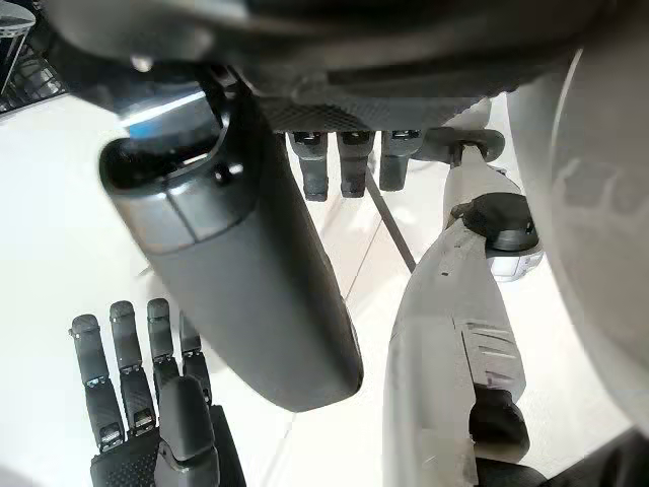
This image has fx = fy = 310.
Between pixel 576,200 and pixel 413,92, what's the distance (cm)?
11.5 cm
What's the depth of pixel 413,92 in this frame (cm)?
6.6 cm
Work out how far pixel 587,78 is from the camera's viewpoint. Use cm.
9.1 cm
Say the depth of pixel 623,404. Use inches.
5.8 in
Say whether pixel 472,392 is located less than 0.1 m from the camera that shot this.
no
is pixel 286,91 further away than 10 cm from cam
no
